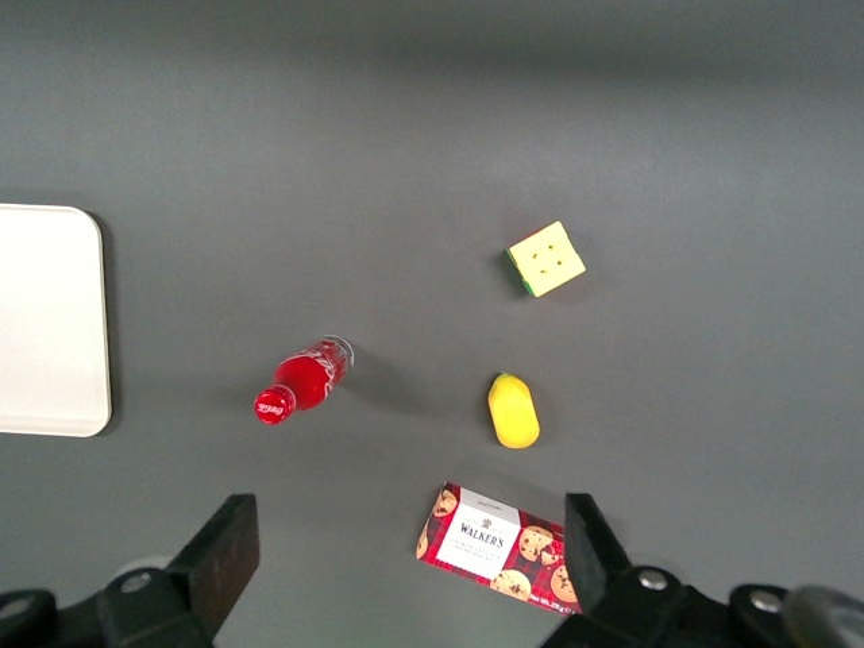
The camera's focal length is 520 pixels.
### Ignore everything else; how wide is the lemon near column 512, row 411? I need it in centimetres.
From the image, the width of the lemon near column 512, row 411 is estimated at 4.7 cm.

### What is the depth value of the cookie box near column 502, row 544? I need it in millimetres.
Along the camera's viewing axis, the cookie box near column 502, row 544 is 580 mm out.

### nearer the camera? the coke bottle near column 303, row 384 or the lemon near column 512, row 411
Measured from the camera, the closer of the coke bottle near column 303, row 384 and the lemon near column 512, row 411 is the coke bottle.

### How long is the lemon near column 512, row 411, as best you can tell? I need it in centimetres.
Lengthwise, the lemon near column 512, row 411 comes in at around 8.3 cm.

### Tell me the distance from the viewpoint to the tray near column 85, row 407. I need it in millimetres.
In camera coordinates, the tray near column 85, row 407 has a depth of 613 mm.

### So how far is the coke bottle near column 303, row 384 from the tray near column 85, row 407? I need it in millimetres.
The coke bottle near column 303, row 384 and the tray near column 85, row 407 are 335 mm apart.

